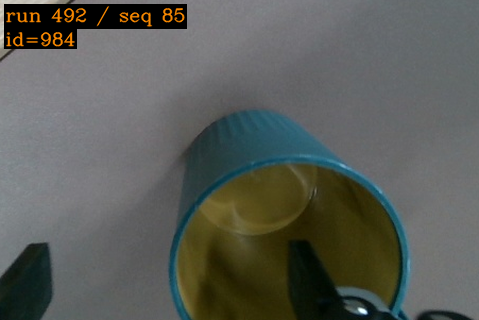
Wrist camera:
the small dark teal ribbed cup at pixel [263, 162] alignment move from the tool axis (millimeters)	right by 34, then up by 40
